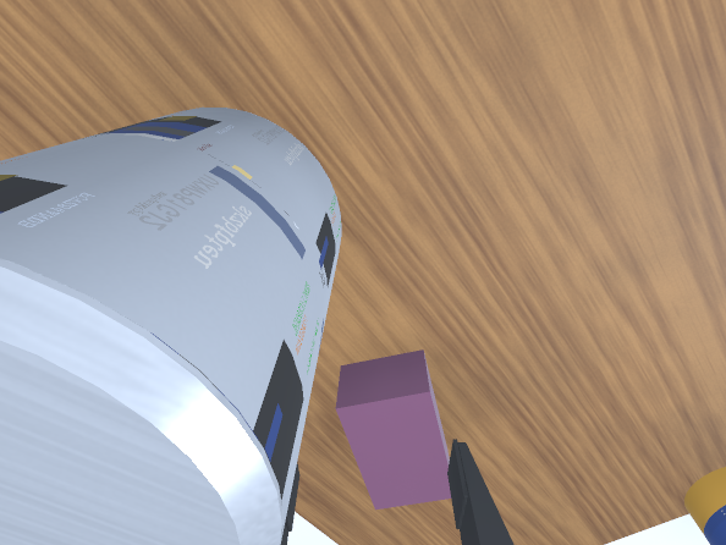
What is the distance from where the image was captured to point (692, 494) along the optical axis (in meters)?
0.203

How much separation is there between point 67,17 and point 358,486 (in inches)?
8.51

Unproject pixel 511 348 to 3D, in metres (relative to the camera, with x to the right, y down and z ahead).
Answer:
(0.060, 0.031, 0.170)

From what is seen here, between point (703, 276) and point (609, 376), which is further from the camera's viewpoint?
point (609, 376)

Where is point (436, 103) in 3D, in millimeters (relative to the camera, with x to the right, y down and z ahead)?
(23, -52, 130)

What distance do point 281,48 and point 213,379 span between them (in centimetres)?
11.0

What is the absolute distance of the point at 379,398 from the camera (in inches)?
6.02

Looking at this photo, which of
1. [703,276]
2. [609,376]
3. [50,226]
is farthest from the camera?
[609,376]

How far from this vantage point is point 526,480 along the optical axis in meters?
0.206

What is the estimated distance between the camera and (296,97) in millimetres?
130

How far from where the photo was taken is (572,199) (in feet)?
0.465

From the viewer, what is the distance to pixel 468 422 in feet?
0.620

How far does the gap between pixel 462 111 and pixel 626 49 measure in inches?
1.91

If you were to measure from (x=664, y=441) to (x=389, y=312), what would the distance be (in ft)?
0.482

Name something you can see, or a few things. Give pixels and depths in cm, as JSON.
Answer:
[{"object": "can", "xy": [150, 345], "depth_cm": 4.2}, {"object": "block", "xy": [395, 429], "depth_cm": 15.8}]

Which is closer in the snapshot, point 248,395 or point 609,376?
point 248,395

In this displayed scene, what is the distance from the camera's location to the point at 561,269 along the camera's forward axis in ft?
0.503

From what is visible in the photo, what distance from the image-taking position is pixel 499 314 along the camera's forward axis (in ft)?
0.535
